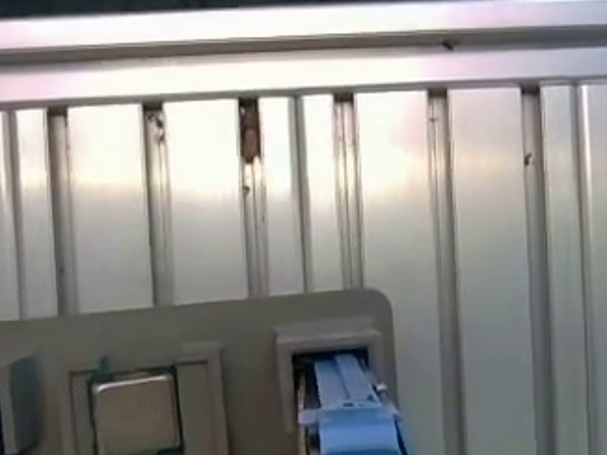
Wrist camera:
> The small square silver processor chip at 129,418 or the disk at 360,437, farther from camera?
the small square silver processor chip
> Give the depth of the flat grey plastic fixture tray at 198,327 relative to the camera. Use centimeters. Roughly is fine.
30 cm
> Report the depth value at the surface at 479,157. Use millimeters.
313 mm
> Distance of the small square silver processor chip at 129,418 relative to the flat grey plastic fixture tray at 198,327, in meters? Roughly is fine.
0.04 m
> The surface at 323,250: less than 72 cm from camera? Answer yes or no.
yes
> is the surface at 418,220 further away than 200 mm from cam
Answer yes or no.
yes
